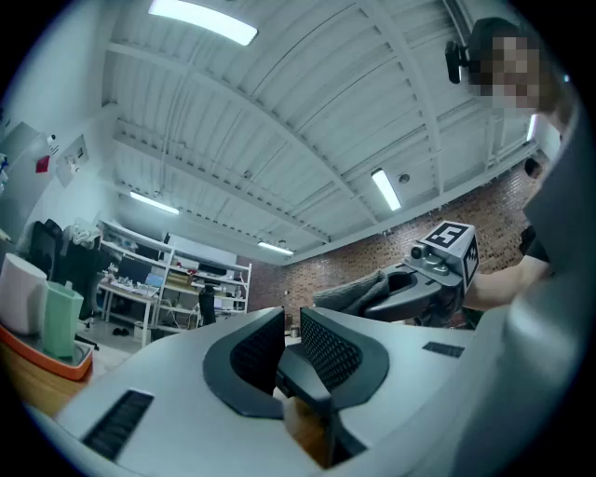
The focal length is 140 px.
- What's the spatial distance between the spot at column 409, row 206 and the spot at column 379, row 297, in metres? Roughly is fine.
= 3.4
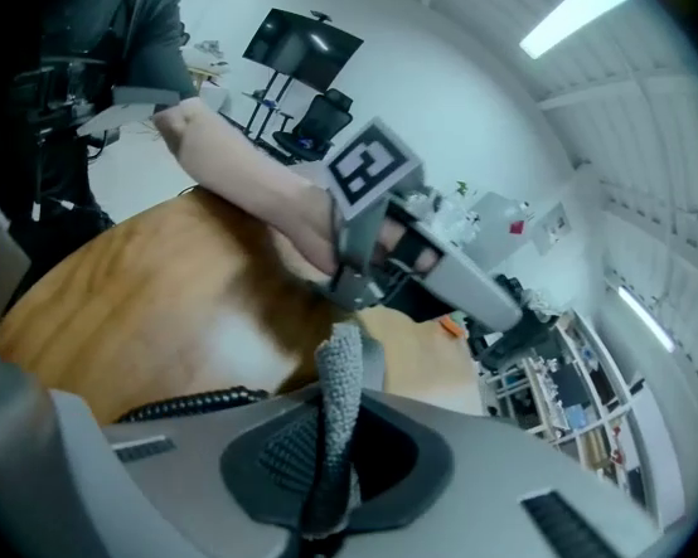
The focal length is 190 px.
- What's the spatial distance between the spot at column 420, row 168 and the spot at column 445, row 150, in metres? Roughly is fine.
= 2.4
